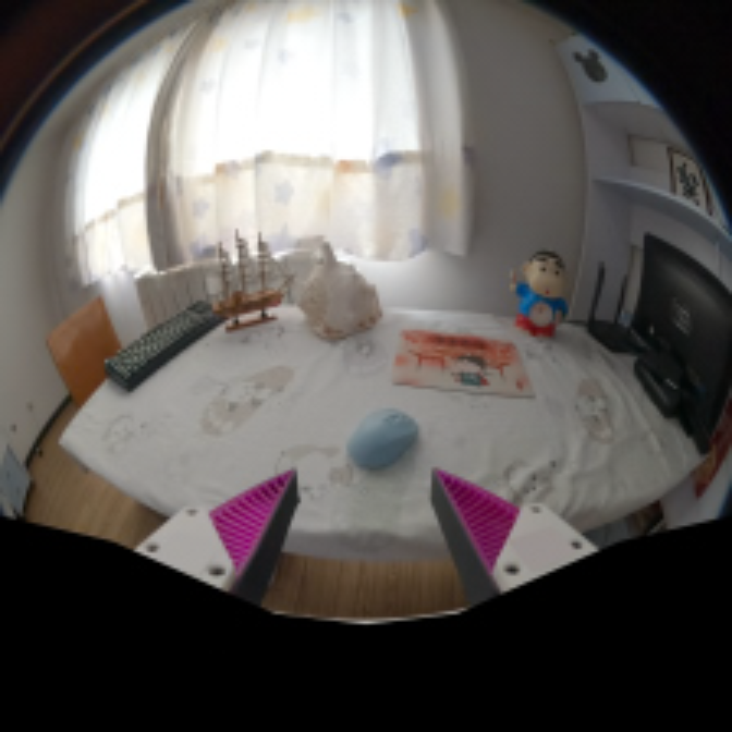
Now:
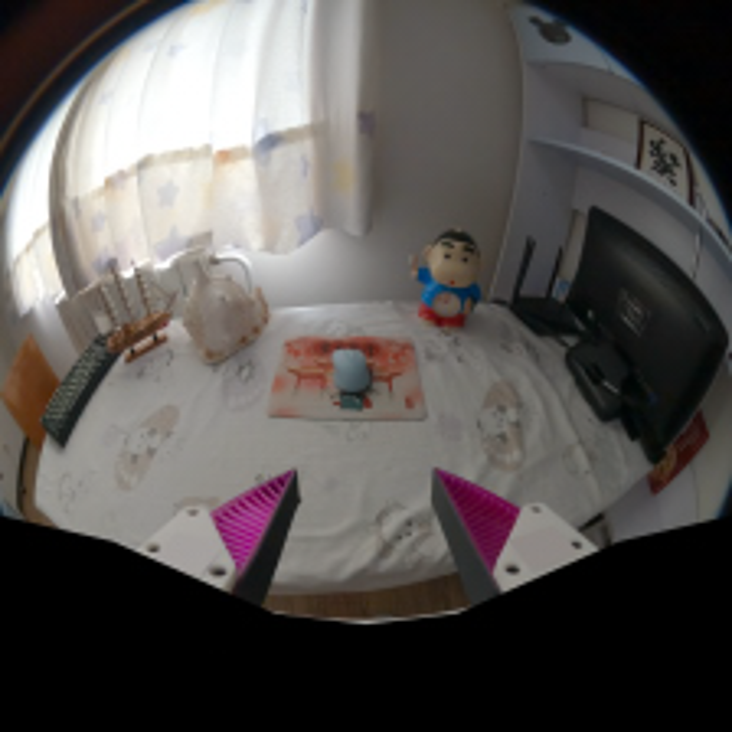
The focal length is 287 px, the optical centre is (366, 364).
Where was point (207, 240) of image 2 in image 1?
[316, 244]
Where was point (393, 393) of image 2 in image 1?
[505, 377]
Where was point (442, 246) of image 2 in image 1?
[538, 261]
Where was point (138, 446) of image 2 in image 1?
[240, 396]
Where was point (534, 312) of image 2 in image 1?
[606, 333]
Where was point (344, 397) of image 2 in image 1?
[464, 375]
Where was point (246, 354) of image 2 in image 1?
[364, 336]
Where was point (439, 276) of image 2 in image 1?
[536, 286]
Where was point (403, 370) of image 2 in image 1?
[510, 362]
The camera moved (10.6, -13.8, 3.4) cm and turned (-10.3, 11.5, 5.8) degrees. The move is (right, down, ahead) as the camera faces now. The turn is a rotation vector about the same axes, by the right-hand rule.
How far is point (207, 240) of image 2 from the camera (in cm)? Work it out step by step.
In image 1: (316, 244)
Lens distortion: too large to triangulate
Estimated depth ~ 68.5 cm
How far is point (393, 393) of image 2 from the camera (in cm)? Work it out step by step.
In image 1: (505, 377)
Lens distortion: too large to triangulate
Estimated depth ~ 49.2 cm
